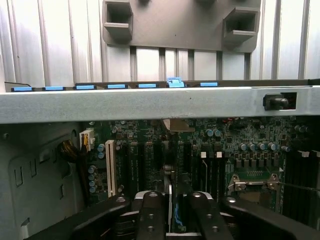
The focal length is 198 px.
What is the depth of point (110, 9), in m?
0.227
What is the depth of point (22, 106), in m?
0.107
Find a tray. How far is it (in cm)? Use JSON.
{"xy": [179, 25], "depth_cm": 26.2}
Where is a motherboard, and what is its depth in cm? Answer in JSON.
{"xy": [200, 149], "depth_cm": 26.7}
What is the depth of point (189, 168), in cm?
26.7
